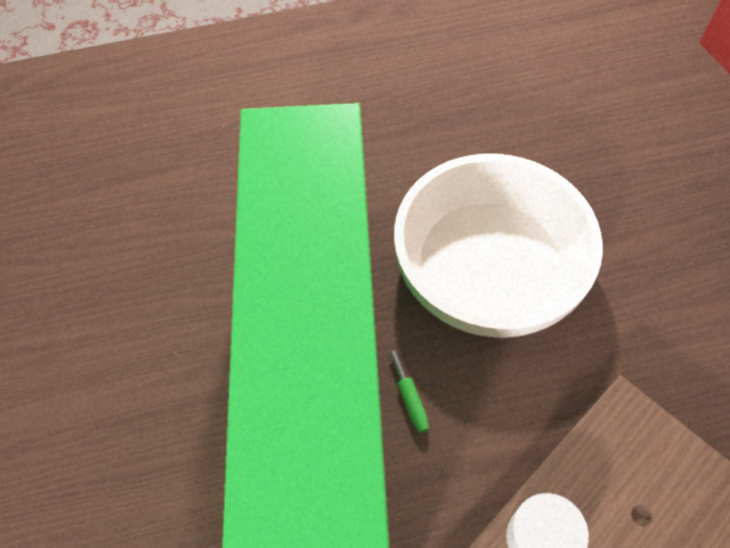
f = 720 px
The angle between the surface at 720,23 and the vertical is 0 degrees.
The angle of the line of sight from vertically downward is 30 degrees.
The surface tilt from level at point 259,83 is 0 degrees.
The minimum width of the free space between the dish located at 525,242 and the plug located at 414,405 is 2.8 cm.
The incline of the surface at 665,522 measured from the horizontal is 0 degrees.
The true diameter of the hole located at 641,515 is 1.0 cm.
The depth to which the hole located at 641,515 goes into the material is 0.3 cm.
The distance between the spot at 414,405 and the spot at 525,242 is 12.3 cm.
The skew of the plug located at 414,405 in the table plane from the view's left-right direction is 71 degrees.
